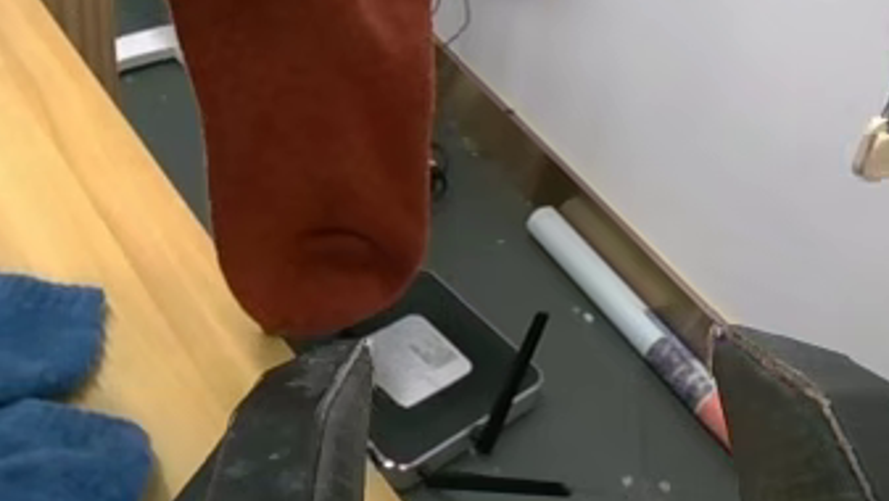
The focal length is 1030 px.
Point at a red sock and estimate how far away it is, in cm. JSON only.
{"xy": [296, 17], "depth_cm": 30.0}
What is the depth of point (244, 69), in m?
0.312
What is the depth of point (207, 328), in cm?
39.0
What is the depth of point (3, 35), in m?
0.516
